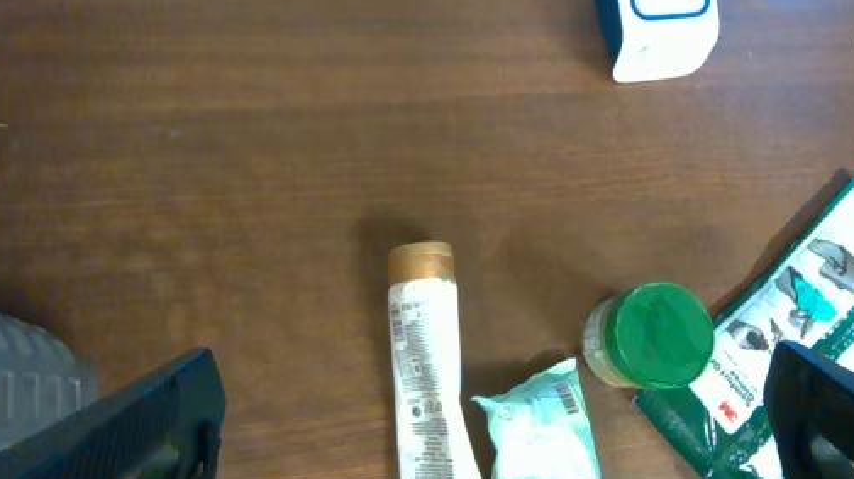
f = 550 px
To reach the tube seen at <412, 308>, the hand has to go left.
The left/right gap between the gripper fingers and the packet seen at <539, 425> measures 1.1 inches right.
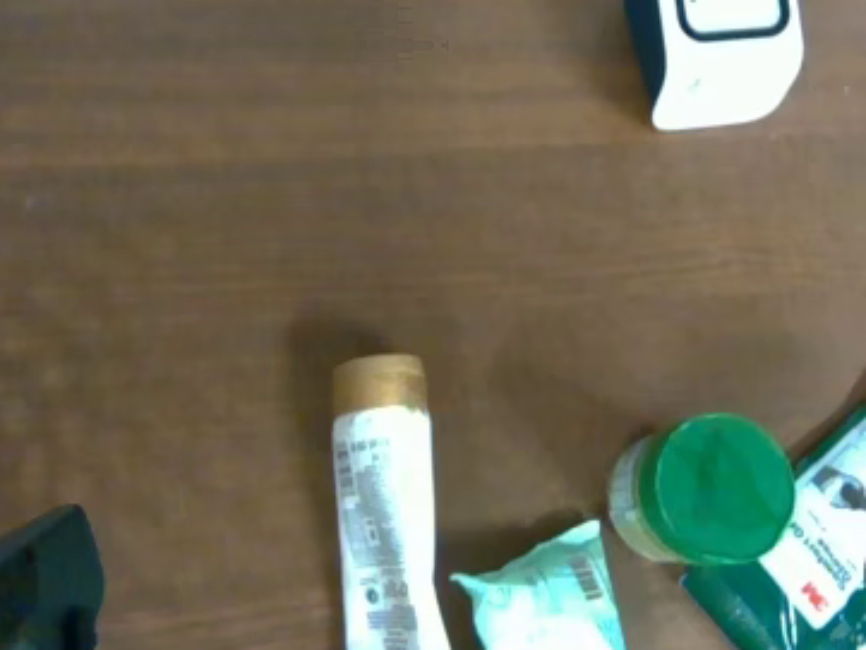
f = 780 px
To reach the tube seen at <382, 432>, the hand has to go left.
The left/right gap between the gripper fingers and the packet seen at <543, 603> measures 1.0 inches right.
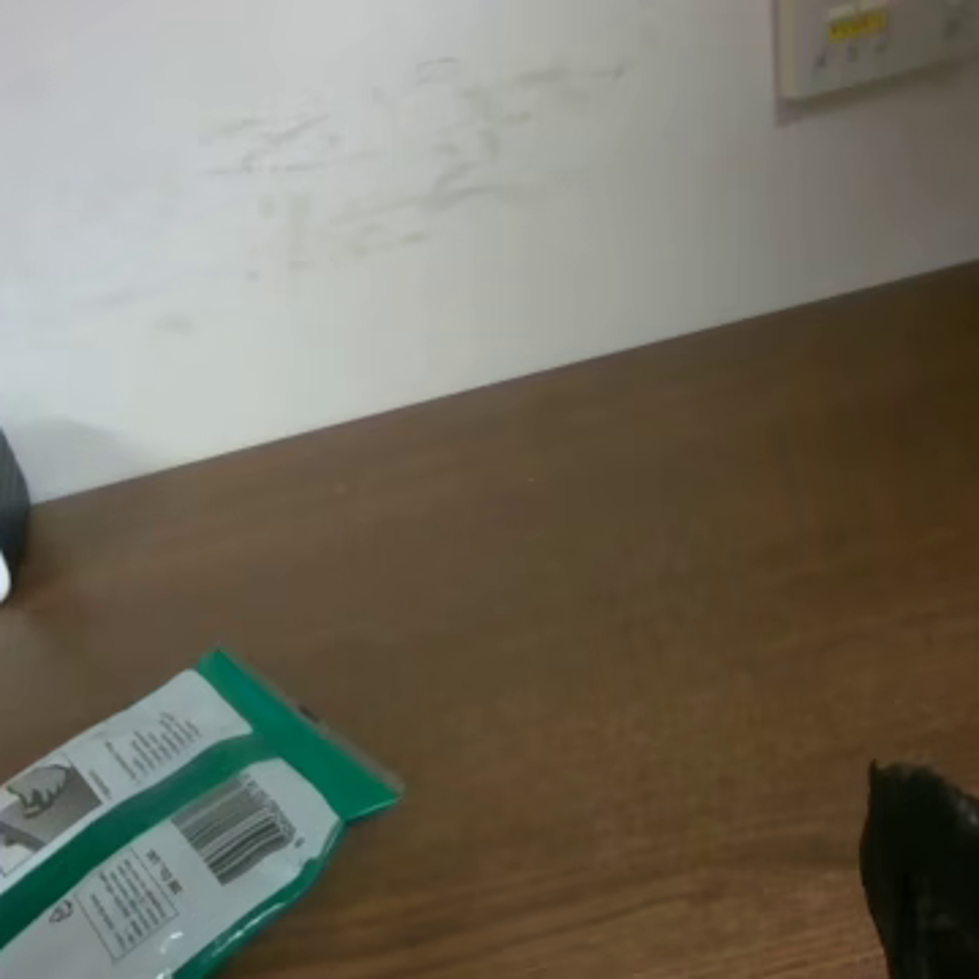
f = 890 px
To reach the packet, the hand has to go left.
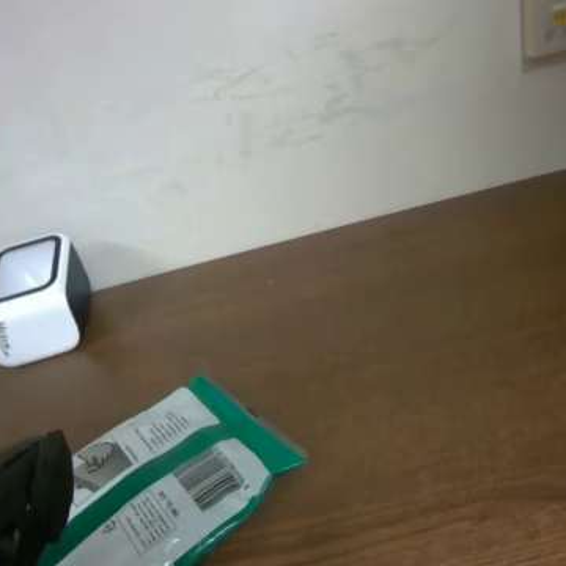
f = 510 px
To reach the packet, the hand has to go left.
